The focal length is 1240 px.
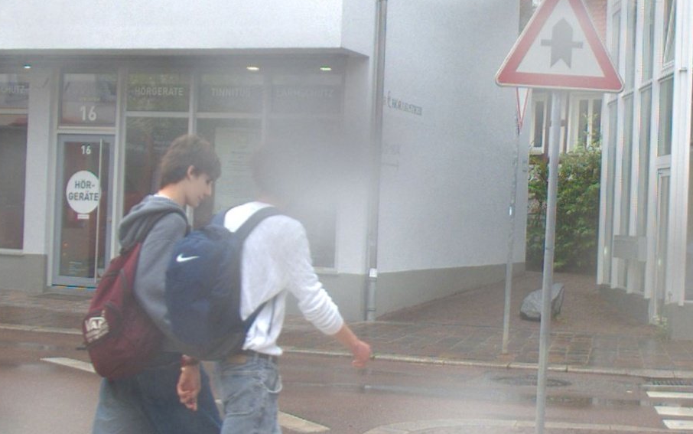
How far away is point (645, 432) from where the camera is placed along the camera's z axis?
8.57 m

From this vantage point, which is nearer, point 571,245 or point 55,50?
point 55,50

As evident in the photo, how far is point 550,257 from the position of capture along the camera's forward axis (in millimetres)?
26342

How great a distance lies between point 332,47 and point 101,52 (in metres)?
3.65

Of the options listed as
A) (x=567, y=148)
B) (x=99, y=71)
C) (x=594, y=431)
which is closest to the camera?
(x=594, y=431)

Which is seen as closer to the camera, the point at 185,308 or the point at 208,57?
the point at 185,308

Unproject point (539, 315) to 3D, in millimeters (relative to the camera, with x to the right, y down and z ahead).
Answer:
(2727, 1337, 17321)

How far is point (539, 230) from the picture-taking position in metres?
26.4

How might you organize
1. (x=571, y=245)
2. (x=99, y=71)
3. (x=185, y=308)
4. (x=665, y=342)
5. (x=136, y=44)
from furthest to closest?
(x=571, y=245)
(x=99, y=71)
(x=136, y=44)
(x=665, y=342)
(x=185, y=308)

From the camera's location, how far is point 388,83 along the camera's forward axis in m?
17.2

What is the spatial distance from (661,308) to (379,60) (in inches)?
201

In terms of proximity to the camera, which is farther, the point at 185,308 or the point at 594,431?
the point at 594,431

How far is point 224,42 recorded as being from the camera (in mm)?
16437

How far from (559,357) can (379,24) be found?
17.9 feet

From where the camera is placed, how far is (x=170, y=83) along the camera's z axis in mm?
19159

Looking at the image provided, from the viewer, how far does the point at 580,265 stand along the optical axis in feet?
86.5

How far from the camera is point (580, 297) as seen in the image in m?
20.5

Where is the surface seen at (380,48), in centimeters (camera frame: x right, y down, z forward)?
(47, -218, 1688)

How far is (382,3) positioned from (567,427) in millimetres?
9263

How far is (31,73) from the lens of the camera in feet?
61.7

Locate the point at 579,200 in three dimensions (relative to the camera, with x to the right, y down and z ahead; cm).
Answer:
(498, -34, 2609)

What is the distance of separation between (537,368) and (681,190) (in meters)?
4.20

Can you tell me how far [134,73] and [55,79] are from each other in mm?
1236
